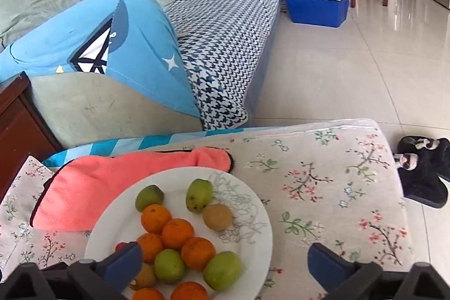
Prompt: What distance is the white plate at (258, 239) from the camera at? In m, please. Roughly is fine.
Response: The camera is 0.25 m from the white plate at (258, 239).

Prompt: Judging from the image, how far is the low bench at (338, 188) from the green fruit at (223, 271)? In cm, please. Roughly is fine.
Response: I'd say 16 cm.

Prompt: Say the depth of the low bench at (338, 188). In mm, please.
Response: The depth is 283 mm.

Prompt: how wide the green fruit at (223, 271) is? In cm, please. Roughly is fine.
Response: Approximately 4 cm.

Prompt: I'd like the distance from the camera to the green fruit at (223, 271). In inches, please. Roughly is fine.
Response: About 9 in from the camera.

